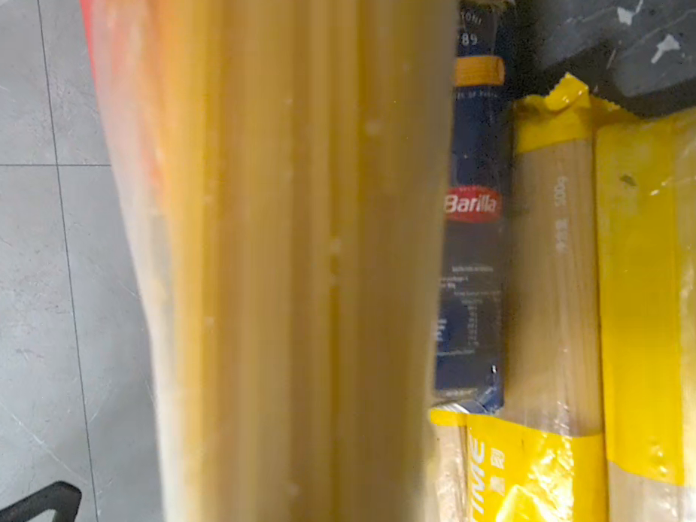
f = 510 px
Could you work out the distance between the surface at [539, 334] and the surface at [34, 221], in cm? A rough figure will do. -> 68 cm.
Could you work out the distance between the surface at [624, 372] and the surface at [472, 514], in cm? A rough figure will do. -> 12 cm.
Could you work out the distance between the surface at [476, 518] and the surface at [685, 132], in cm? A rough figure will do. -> 21 cm.
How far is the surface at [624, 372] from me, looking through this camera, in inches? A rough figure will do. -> 9 in.
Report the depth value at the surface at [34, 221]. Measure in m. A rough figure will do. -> 0.67 m.
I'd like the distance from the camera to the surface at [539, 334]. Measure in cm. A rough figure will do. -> 26 cm.
